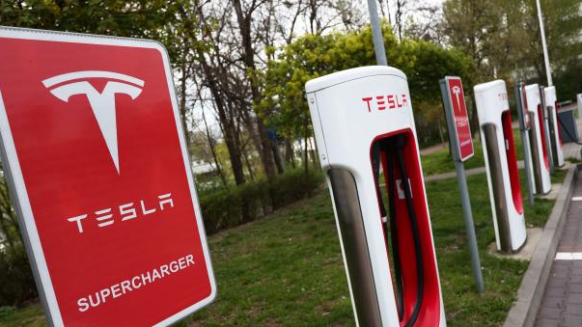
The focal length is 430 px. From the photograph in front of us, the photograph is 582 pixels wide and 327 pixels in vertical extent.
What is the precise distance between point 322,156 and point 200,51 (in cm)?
620

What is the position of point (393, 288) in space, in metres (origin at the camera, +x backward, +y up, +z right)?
(-2.47, -0.74, 0.60)

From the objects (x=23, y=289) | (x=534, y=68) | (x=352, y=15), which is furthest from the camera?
(x=534, y=68)

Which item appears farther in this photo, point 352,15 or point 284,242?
point 352,15

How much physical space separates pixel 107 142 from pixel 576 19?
37685 mm

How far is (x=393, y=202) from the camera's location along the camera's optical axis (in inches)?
124

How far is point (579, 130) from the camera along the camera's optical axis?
1639 centimetres

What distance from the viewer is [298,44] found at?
9.34 meters

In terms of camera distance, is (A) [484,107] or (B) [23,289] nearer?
(A) [484,107]

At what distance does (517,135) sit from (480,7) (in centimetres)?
652

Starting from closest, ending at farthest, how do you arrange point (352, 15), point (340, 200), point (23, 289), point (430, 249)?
point (340, 200) → point (430, 249) → point (23, 289) → point (352, 15)

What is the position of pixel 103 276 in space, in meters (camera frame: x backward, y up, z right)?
(-1.24, -0.32, -0.53)

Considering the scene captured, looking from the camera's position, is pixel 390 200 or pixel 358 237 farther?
pixel 390 200

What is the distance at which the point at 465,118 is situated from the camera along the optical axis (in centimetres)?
460

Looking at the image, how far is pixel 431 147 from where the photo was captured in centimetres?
3152

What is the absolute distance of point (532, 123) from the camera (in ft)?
23.8

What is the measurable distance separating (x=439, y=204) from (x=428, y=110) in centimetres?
1781

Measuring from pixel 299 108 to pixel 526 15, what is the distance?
27.0m

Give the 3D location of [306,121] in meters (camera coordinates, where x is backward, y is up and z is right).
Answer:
(-9.74, 0.96, 0.36)

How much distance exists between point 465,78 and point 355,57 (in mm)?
6150

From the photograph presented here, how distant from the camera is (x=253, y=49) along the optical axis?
1549 cm

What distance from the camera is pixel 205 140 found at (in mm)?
24978

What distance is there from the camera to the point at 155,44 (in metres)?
1.52
